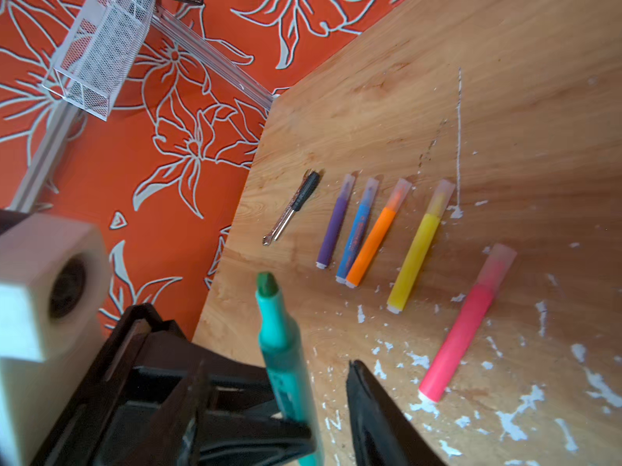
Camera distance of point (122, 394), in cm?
About 10.8cm
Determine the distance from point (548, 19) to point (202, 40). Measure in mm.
About 706mm
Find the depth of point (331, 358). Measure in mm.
About 323mm
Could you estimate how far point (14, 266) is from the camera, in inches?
About 2.3in
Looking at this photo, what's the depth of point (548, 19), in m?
About 0.272m
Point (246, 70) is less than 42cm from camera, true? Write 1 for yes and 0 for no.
0
